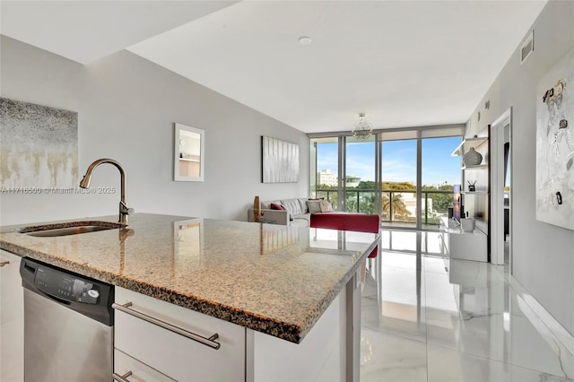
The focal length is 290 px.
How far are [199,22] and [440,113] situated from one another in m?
4.94

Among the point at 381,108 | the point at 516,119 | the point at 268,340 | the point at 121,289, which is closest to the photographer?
the point at 268,340

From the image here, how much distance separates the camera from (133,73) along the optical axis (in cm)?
318

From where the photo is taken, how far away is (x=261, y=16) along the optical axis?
8.04 feet

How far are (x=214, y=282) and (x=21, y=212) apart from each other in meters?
2.57

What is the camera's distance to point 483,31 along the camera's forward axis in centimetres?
272

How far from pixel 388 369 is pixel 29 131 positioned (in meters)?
3.23

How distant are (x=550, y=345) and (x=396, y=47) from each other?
283 centimetres

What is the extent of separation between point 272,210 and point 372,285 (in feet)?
8.20

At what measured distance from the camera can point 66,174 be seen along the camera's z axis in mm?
2602

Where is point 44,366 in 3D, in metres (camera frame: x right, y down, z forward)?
(-0.94, 0.68, 1.11)

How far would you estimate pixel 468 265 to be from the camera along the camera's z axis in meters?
3.85

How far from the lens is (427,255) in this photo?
4504mm

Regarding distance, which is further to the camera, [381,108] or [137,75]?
[381,108]

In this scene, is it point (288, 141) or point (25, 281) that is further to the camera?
point (288, 141)

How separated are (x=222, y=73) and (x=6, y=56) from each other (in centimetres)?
204

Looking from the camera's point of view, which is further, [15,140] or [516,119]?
[516,119]

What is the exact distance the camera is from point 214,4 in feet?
6.36

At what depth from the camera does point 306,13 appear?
7.93 feet

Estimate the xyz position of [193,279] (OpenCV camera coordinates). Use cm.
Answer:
(-25, 23, 76)

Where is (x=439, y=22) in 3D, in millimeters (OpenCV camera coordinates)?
(1366, -1502, 2551)

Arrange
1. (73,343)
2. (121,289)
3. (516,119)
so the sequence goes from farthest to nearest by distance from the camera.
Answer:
(516,119)
(73,343)
(121,289)

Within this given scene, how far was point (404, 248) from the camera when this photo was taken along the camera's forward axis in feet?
16.2
